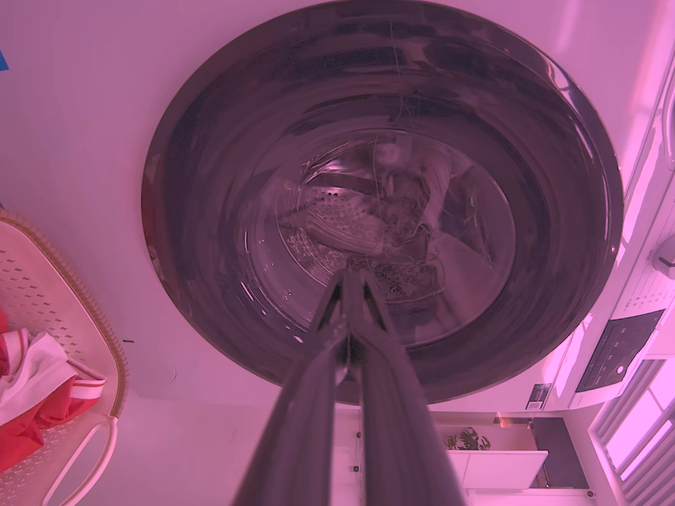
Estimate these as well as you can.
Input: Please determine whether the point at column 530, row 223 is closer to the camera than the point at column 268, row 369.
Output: Yep.
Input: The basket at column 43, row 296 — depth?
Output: Somewhere near 38.5 cm.
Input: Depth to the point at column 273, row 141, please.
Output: Approximately 34.0 cm.
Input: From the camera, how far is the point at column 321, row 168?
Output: That's 38.0 cm.
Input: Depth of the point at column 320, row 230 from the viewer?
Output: Depth: 43.2 cm.
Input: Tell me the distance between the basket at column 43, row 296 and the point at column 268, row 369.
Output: Around 28.5 cm.
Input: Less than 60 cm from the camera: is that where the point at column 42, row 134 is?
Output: Yep.
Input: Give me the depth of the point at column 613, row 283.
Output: 38.1 cm from the camera.
